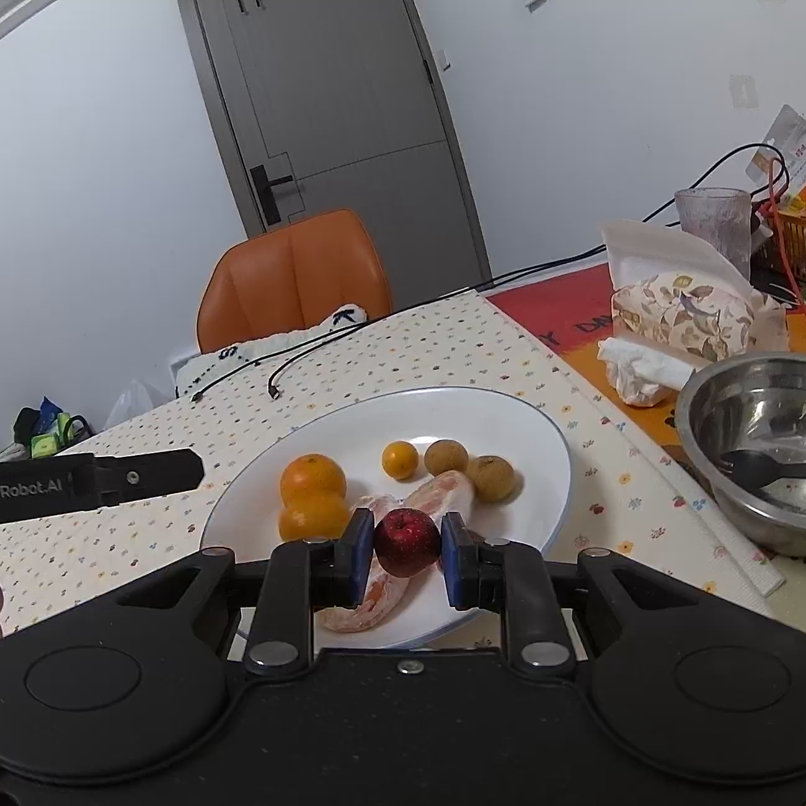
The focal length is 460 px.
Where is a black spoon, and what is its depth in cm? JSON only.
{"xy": [801, 469], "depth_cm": 18.5}
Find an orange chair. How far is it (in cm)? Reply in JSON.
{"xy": [294, 279], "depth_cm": 99.3}
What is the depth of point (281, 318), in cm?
101.1
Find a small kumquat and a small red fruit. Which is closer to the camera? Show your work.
Small kumquat: pixel (399, 459), depth ≈ 28.8 cm
Small red fruit: pixel (407, 541), depth ≈ 12.1 cm
Compare the depths: 12.1 < 28.8
Answer: small red fruit
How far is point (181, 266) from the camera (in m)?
1.595
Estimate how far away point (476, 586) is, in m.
0.094
